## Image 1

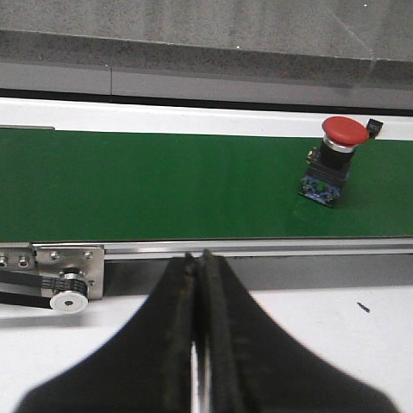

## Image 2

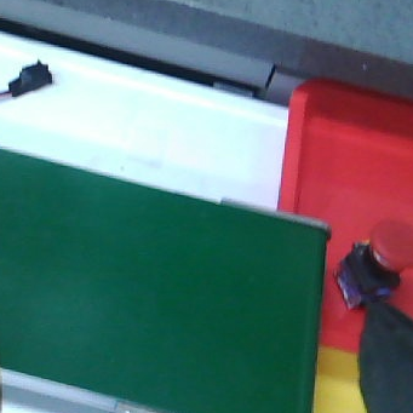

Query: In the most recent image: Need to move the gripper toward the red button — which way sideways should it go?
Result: right
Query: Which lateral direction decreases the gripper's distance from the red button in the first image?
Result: right
